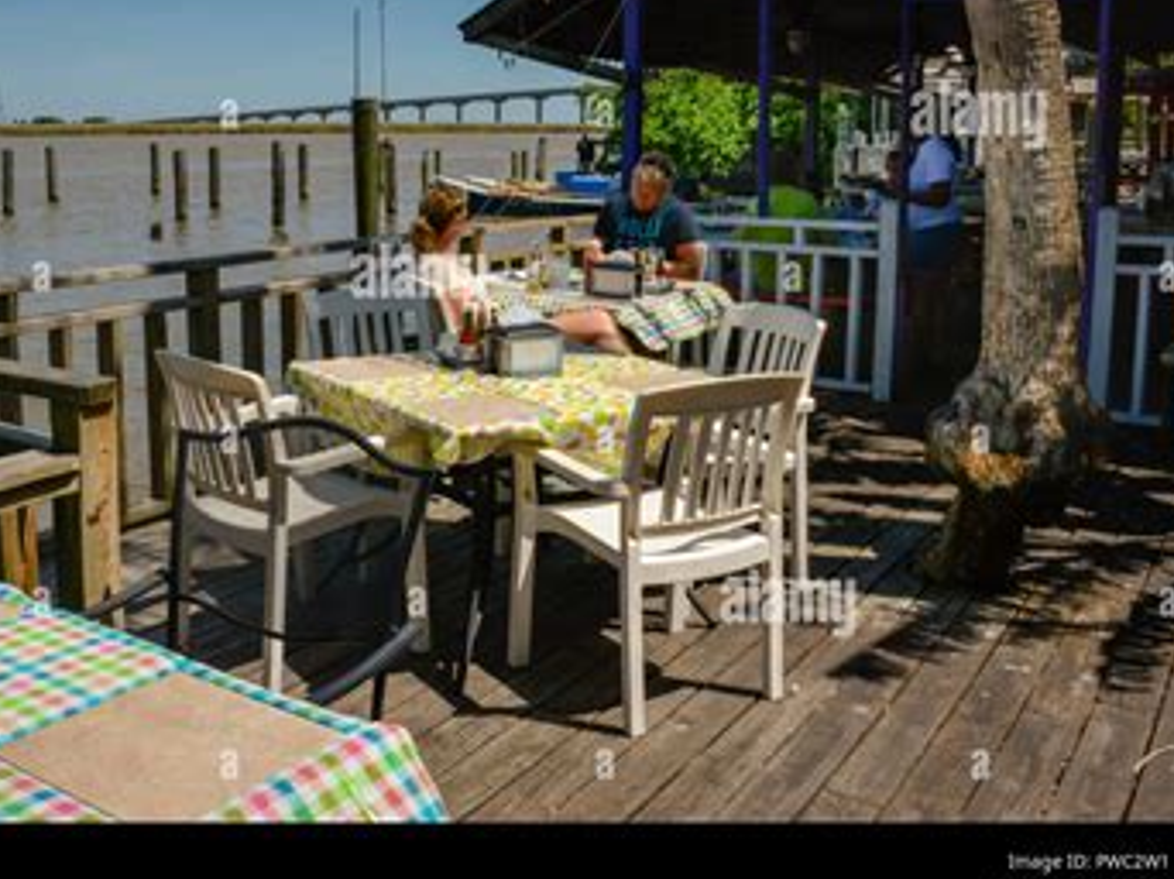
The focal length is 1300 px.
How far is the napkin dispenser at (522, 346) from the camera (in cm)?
456.6
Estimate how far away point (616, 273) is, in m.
6.10
